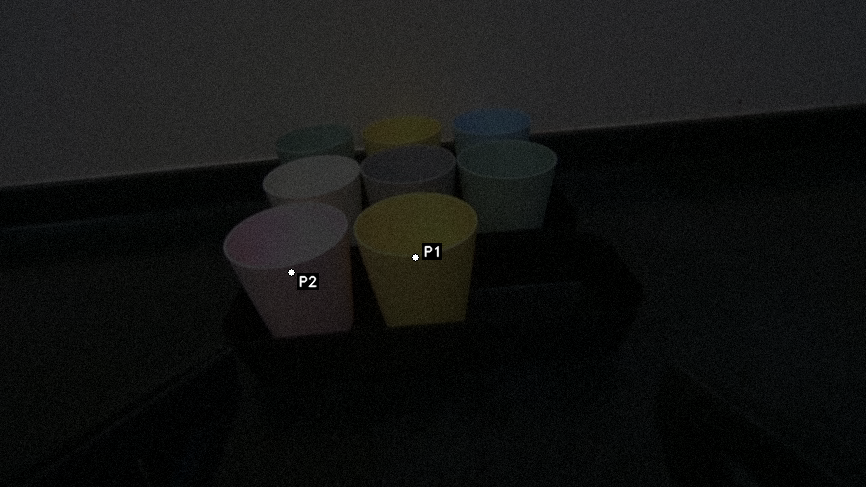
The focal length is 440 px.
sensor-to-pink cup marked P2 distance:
25 cm.
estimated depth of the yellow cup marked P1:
24 cm.
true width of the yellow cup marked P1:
7 cm.
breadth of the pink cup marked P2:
7 cm.
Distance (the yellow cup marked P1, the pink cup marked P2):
7 cm.
